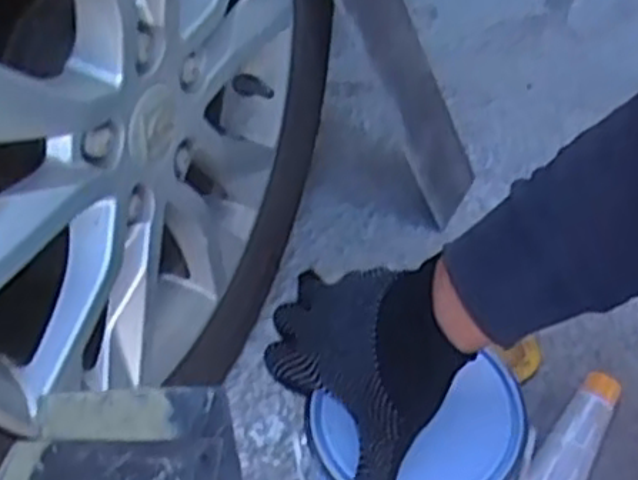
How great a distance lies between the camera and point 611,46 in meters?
1.074

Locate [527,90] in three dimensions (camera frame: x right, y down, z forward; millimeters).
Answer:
(246, -176, 1035)

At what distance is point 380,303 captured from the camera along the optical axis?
1.779 feet

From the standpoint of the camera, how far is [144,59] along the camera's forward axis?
567mm

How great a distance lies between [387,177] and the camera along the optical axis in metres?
0.942

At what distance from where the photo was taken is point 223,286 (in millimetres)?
763

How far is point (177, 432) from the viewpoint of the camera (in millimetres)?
411

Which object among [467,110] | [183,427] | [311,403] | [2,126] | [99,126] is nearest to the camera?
[183,427]

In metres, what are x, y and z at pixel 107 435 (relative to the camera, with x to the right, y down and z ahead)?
(-0.103, 0.095, 0.428)

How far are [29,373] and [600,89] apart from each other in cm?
74.3

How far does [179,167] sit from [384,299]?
0.202 metres

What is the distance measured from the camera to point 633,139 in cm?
42.5

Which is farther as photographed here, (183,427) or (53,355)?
(53,355)

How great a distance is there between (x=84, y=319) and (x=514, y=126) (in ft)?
1.933

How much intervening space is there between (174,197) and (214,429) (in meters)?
0.272

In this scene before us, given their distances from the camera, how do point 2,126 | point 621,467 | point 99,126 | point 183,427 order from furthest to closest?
point 621,467
point 99,126
point 2,126
point 183,427

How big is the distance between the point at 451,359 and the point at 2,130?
284 millimetres

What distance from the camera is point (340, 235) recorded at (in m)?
0.902

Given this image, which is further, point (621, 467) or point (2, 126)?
point (621, 467)

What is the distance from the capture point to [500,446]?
583 millimetres

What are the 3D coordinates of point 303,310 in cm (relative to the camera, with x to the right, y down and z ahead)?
(-1.0, 4.7, 57.7)

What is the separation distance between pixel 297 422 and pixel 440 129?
31.9 cm

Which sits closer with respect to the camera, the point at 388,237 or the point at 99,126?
the point at 99,126
